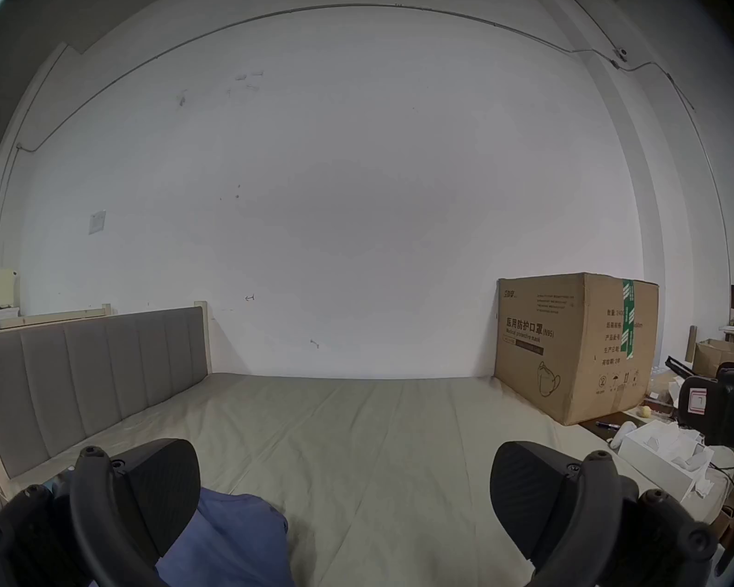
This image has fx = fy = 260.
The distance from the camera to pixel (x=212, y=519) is 285mm.
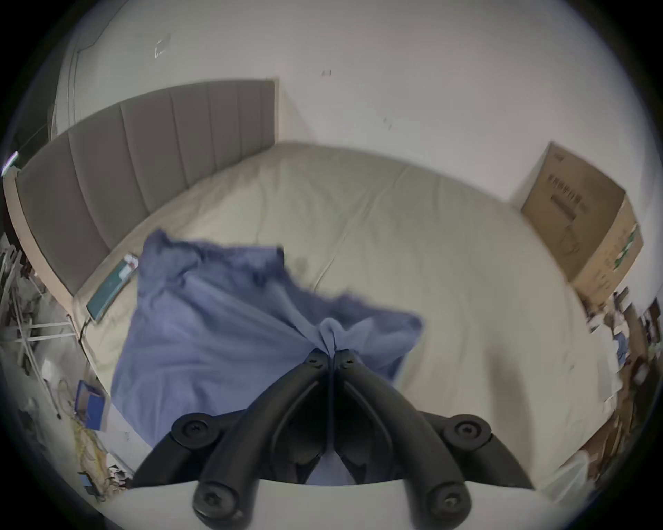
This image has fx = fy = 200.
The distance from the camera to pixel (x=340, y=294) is 253mm.
